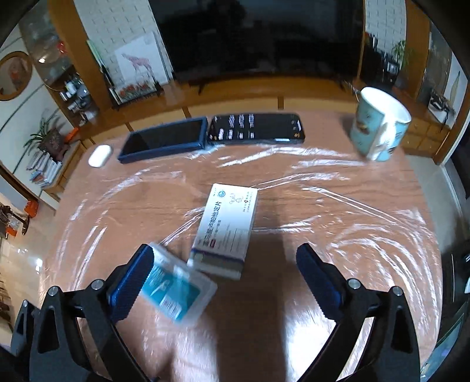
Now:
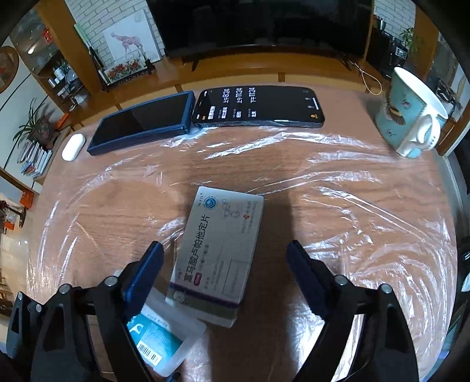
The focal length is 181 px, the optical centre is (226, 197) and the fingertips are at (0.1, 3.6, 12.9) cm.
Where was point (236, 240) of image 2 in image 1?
[239, 217]
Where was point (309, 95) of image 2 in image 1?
[294, 120]
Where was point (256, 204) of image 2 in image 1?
[252, 193]
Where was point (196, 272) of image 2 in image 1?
[212, 239]
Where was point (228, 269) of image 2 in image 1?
[234, 236]
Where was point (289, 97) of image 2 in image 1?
[278, 122]
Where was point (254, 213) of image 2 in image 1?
[251, 198]
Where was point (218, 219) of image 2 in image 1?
[227, 204]
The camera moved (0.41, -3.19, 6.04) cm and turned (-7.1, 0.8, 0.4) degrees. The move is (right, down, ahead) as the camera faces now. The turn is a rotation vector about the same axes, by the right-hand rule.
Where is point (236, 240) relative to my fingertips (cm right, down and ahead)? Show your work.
In image 1: (239, 217)
Lens distortion: small
Corrected for the turn = (239, 217) rotated by (7.1, -0.8, -0.4) degrees = (236, 194)
Shift in y = 194 - 240 = -46 px
Pixels from centre = 194 - 197 = -3 px
Depth = (focal length * move down - pixels from centre * move ahead) / shift = (181 * (-3.19) - (-3) * 6.04) / (-46) = (-577.39 - (-18.12)) / (-46) = -559.27 / (-46) = 12.2 cm
Right of the camera = (x - centre x) * depth / focal length = (236 - 226) * 12.2 / 181 = 0.7 cm
Down from the camera = (y - centre y) * depth / focal length = (240 - 197) * 12.2 / 181 = 2.9 cm
From the fingertips = (right, down, depth) - fingertips = (0.7, 2.9, 12.2) - (0.1, 3.6, 12.9) = (0.6, -0.7, -0.7) cm
Between the fingers? yes
